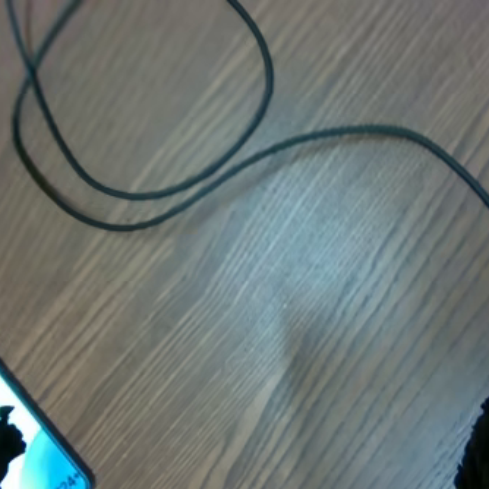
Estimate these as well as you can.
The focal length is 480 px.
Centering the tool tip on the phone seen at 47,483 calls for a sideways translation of 14.3 cm left.
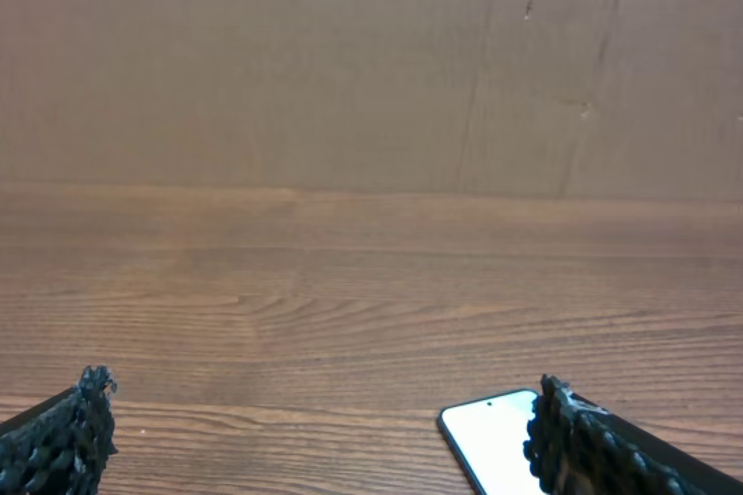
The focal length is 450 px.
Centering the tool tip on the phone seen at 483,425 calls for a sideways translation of 10.0 cm right.
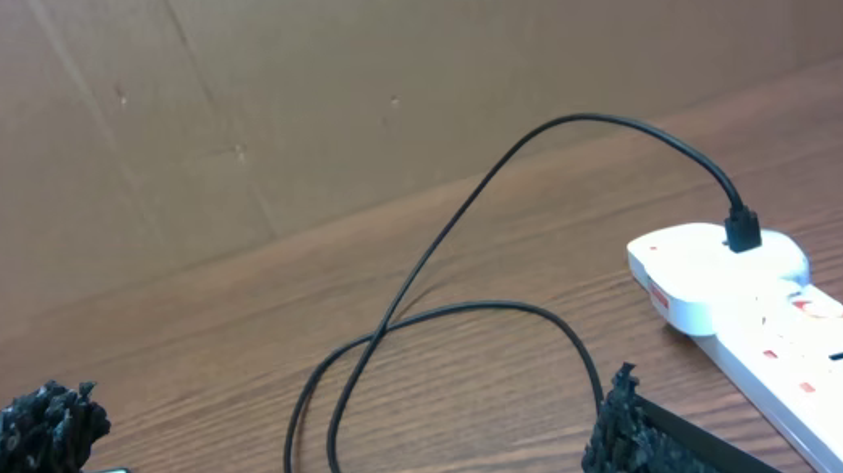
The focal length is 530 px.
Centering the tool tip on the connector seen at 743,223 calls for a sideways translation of 20.2 cm right.
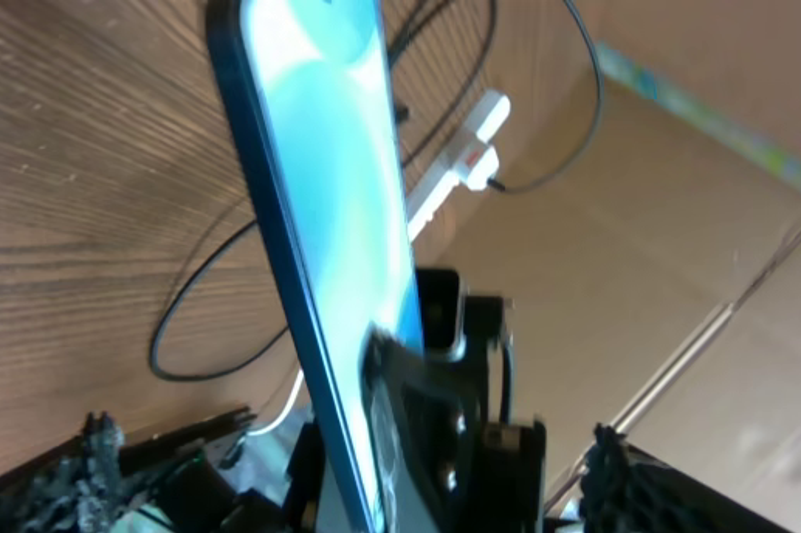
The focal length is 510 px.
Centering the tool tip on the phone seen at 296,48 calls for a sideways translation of 1.1 cm left.
